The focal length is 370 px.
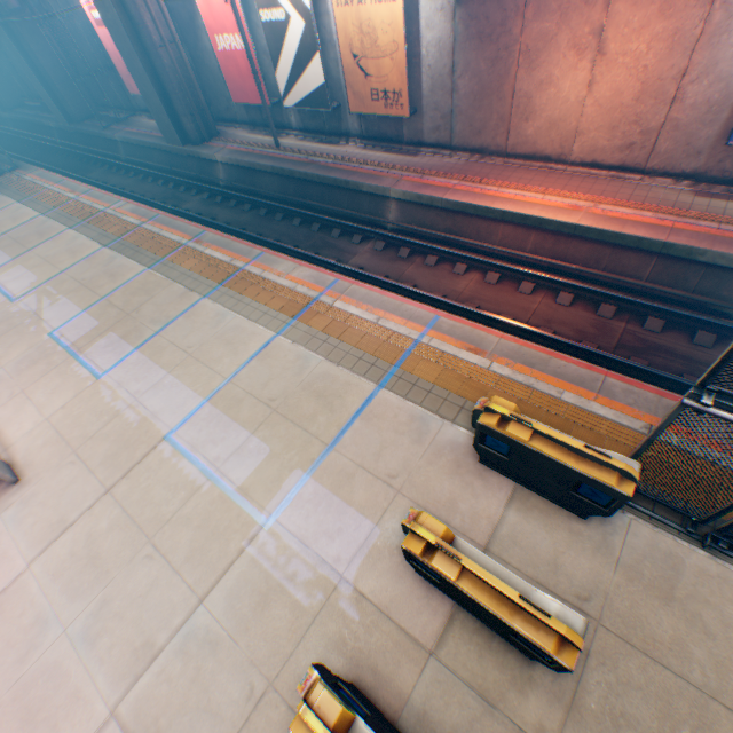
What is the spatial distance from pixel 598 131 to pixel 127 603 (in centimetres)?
1519

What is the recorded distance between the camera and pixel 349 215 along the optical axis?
14.2 meters

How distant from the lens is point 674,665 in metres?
4.26

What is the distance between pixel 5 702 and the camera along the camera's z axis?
5.05 m

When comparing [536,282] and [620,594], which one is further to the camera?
[536,282]

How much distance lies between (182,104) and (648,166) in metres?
19.0

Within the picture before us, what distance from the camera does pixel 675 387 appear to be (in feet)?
24.9

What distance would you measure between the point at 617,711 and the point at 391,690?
255 cm

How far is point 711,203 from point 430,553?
1152 centimetres

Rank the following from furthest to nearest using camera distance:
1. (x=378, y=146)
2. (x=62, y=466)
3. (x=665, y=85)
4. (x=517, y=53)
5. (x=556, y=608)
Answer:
(x=378, y=146) → (x=517, y=53) → (x=665, y=85) → (x=62, y=466) → (x=556, y=608)

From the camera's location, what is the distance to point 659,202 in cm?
976

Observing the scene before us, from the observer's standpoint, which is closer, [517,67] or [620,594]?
[620,594]

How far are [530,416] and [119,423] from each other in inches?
328

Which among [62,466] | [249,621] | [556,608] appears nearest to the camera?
[556,608]

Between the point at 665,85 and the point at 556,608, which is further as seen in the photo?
the point at 665,85

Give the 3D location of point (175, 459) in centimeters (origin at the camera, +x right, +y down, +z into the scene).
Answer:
(-367, 180, 706)

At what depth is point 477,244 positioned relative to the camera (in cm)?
1148

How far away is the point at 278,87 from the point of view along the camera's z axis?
15836mm

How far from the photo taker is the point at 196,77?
1841 cm

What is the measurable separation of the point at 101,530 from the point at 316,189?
13.2 m

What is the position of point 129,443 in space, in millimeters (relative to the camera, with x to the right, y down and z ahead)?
(-4820, 1575, 7469)

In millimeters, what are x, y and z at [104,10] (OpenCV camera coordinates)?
(-10717, -14562, 15008)

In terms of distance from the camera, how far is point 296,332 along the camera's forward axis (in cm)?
879
